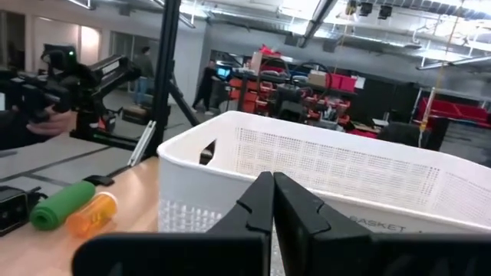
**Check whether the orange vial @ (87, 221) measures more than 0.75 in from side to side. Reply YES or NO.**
YES

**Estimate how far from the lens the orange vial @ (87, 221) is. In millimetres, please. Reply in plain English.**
The camera sees the orange vial @ (87, 221) at a depth of 366 mm.

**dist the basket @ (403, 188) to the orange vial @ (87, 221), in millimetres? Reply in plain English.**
The Euclidean distance from the basket @ (403, 188) to the orange vial @ (87, 221) measures 490 mm.

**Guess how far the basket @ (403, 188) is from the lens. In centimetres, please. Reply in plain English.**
From the lens, the basket @ (403, 188) is about 39.3 cm away.

